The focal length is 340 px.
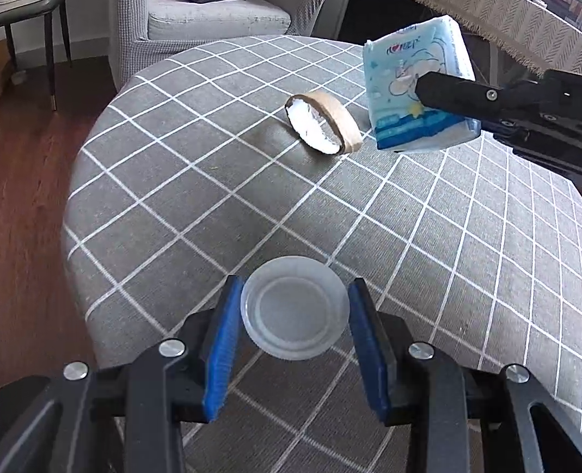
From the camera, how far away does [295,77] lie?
0.289 m

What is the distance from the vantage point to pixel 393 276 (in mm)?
170

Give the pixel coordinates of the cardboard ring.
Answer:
(327,111)

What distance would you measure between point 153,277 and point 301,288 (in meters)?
0.067

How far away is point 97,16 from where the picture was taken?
108.1 cm

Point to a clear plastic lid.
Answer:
[295,308]

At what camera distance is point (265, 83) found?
270 mm

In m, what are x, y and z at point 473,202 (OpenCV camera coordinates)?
(0.138, -0.023, 0.225)

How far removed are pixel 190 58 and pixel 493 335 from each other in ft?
1.045

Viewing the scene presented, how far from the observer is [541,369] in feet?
0.477

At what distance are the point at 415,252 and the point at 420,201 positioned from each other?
0.046 metres

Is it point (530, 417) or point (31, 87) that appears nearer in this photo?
point (530, 417)

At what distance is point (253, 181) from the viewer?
192 millimetres

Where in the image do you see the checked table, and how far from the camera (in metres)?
[434, 243], 0.191 metres

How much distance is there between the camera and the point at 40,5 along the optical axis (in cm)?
64.9

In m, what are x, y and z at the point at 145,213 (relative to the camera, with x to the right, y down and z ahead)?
(-0.075, -0.011, 0.161)

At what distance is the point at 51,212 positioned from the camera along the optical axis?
2.367 feet

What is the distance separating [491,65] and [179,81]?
1197 mm

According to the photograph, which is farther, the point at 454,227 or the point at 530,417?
the point at 454,227

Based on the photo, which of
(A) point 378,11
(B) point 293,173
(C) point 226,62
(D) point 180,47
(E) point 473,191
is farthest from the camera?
(A) point 378,11
